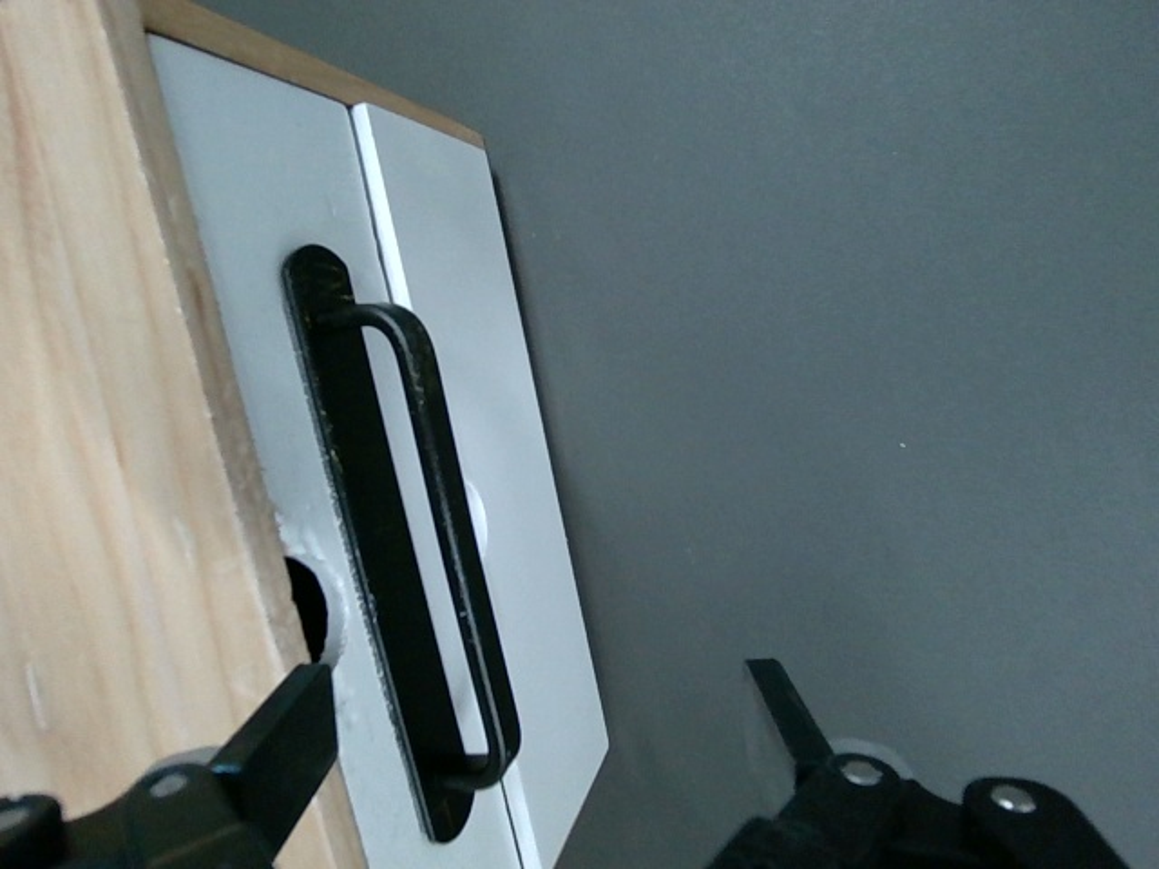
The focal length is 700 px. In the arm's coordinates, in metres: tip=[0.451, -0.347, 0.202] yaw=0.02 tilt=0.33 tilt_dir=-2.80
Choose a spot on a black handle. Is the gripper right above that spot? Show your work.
Black handle: at (408, 545)
Where the gripper would land: (689, 487)
Offset right in the image: about -0.075 m
Offset up in the image: about 0.011 m (measured parallel to the ground, though from here the point appears below the landing spot)
Image right, in the arm's axes = (cos(yaw), sin(yaw)) = (cos(0.02), sin(0.02)) = (1.000, 0.020)
Image up, in the arm's axes = (-sin(yaw), cos(yaw)) = (-0.020, 1.000)
Move = offset right * image right + offset up * image up = -0.075 * (1.000, 0.020) + 0.011 * (-0.020, 1.000) = (-0.075, 0.009) m
Target = tip + move = (0.451, -0.347) + (-0.075, 0.009) = (0.376, -0.338) m
Length of the move = sqrt((-0.075)^2 + 0.009^2) = 0.076 m
Lined up (within 0.02 m)? 0.076 >= 0.02, so no
